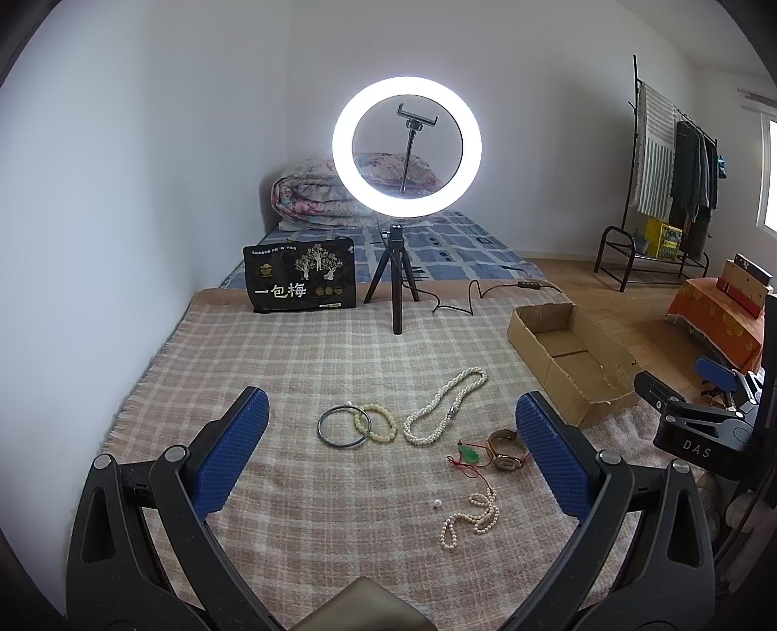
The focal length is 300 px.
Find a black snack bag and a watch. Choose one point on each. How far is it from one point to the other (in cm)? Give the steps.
Black snack bag: pixel (292, 274), depth ≈ 59.9 cm
Watch: pixel (505, 463), depth ≈ 30.7 cm
Offset in the image plane ≈ 42.6 cm
Depth offset = 59.9 − 30.7 = 29.2 cm
Straight-line distance = √(offset in the image plane² + depth offset²) = √(42.6² + 29.2²) = 51.6 cm
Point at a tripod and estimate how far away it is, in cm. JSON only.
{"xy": [395, 253], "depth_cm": 57.2}
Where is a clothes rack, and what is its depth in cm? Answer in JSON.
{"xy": [624, 279], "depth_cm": 153.3}
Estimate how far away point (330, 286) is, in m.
0.620
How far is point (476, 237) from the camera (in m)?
1.260
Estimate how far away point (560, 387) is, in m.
0.379
